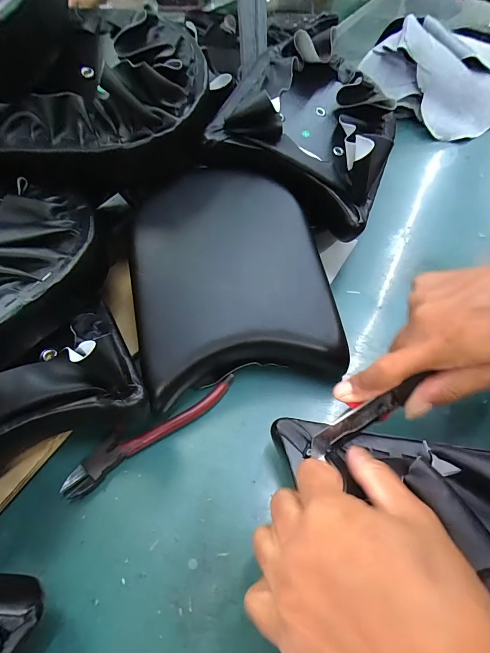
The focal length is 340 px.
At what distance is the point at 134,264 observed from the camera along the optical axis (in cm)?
30.0

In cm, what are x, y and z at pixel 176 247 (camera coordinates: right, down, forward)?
(-6.2, -7.2, 30.7)

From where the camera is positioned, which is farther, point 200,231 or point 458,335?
point 200,231

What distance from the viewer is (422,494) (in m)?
0.172

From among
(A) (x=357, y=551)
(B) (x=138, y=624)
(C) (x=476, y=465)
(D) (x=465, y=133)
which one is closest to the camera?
(A) (x=357, y=551)

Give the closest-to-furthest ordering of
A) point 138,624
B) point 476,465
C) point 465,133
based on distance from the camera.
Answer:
point 476,465
point 138,624
point 465,133

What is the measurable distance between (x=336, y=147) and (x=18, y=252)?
306 mm

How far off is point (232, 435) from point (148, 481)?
0.239 ft

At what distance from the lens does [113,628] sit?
0.689ft

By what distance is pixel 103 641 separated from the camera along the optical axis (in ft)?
0.680

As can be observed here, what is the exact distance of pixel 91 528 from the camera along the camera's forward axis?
0.806ft

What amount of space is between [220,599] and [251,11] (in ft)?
2.778

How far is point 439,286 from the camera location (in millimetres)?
222

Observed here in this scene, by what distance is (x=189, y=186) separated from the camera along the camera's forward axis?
329 millimetres

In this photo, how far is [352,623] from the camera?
12.8 cm

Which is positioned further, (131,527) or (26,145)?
(26,145)

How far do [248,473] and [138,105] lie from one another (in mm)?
301

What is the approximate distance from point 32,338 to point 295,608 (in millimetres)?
249

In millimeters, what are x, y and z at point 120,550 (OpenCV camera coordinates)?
(-87, 156, 236)

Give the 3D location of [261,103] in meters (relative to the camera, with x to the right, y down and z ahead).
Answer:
(0.014, -0.193, 0.293)

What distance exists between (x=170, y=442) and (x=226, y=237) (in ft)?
0.611

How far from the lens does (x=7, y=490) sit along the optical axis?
0.833 ft

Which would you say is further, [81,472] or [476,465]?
[81,472]
